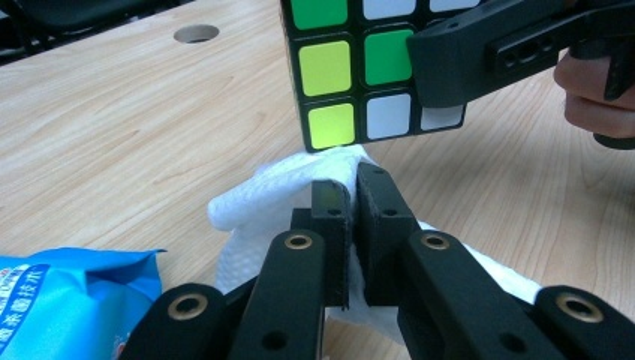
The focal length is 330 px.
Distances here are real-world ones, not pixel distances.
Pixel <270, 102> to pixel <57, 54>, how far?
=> 240 mm
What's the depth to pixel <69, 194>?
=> 201 mm
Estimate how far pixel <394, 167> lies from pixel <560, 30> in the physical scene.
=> 140 mm
